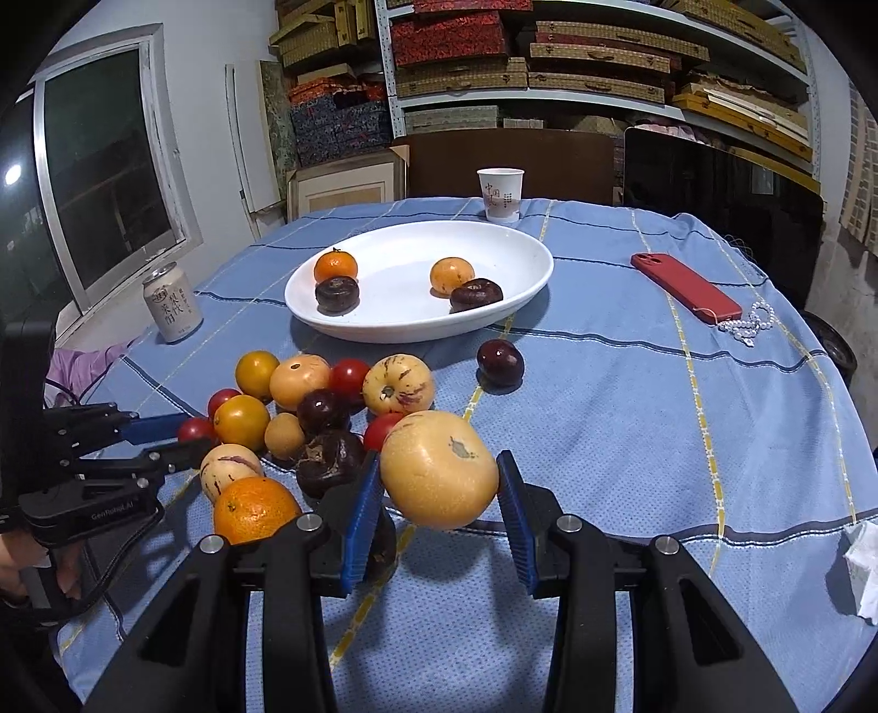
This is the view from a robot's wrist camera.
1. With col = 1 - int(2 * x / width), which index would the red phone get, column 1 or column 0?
Column 0.
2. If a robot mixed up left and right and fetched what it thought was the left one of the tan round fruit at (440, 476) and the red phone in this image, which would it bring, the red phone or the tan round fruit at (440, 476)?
The red phone.
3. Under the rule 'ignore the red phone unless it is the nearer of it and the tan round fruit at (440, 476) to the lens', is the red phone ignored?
Yes.
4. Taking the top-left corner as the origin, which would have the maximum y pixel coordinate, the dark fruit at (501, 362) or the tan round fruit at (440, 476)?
The tan round fruit.
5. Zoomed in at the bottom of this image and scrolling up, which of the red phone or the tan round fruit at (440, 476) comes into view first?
The tan round fruit.
